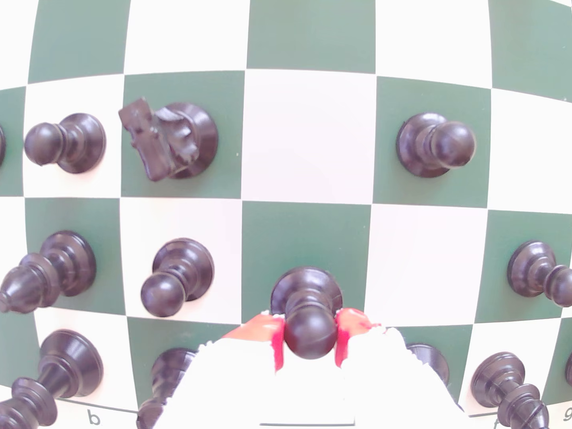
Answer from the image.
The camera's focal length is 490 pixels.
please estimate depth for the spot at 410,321 About 146 mm.
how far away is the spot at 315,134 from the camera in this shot About 137 mm.
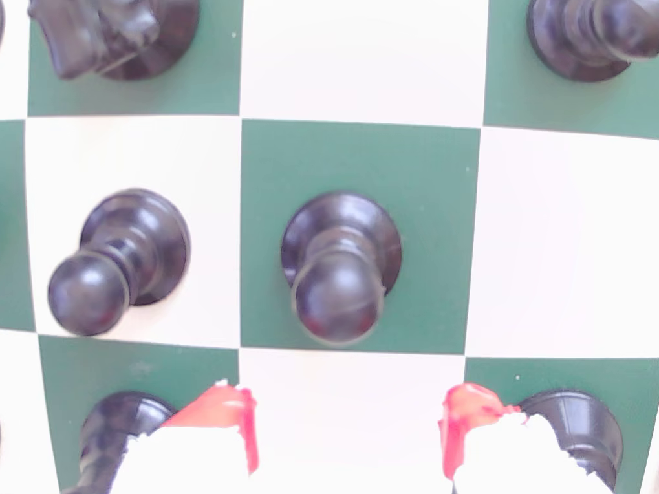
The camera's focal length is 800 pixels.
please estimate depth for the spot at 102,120 About 123 mm.
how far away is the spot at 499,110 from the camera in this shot About 120 mm.
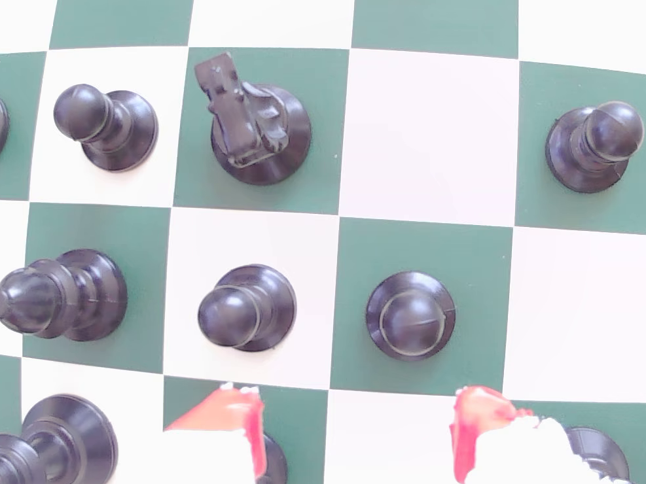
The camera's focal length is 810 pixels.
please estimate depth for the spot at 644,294 About 166 mm.
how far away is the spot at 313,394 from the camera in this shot About 174 mm.
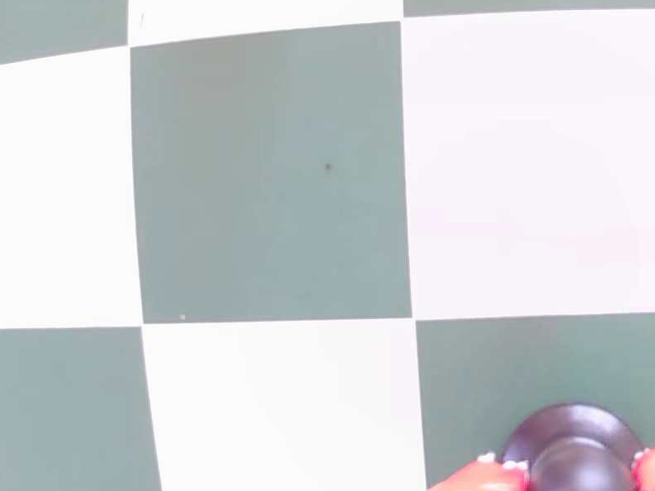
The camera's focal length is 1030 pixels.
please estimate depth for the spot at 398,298 About 128 mm.
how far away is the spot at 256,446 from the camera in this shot About 133 mm.
